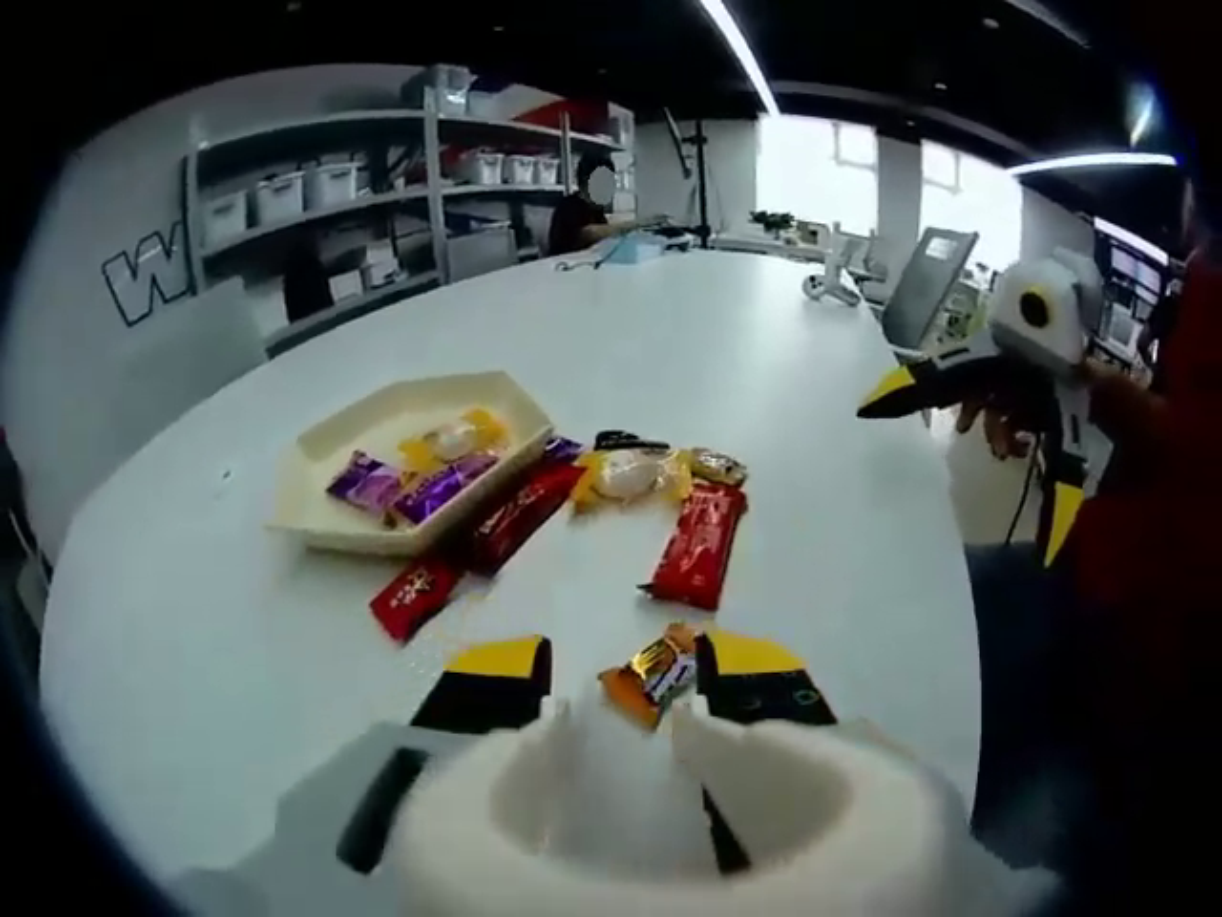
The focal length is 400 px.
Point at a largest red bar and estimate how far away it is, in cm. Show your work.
Location: (694, 543)
Endpoints: (671, 536), (730, 553)
Size in the image = sqrt((730 - 671)^2 + (553 - 536)^2) = 61 px
Real size: about 2.9 cm
Distance = focal length * real size / size in the image = 400 * 2.9 / 61 = 19.0 cm
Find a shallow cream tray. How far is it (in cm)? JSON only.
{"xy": [337, 520], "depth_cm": 21.4}
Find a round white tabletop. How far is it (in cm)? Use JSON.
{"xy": [802, 383], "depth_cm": 36.5}
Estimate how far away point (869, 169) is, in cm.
327.3
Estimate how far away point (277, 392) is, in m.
0.465
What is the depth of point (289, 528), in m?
0.163
